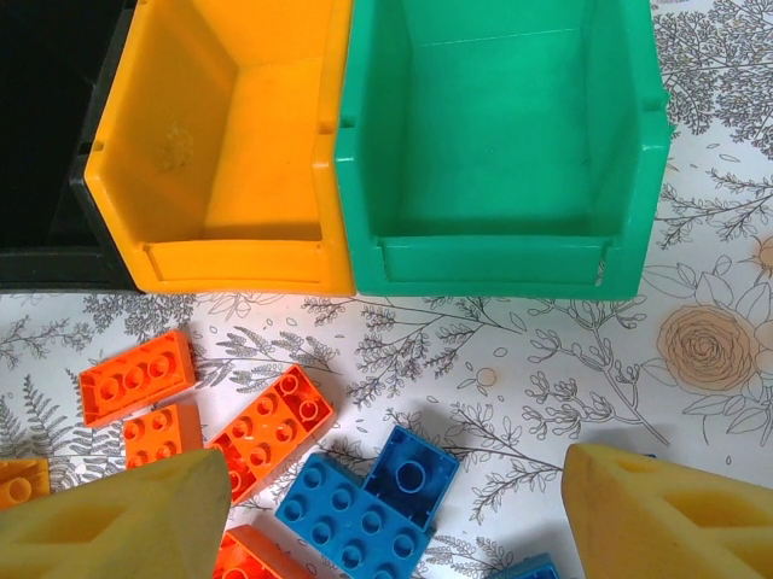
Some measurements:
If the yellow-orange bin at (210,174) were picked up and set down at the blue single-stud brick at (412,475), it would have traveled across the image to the right.
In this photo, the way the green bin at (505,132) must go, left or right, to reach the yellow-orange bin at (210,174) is left.
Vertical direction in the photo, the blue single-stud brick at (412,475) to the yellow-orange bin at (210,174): up.
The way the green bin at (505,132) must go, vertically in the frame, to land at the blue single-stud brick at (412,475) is down.
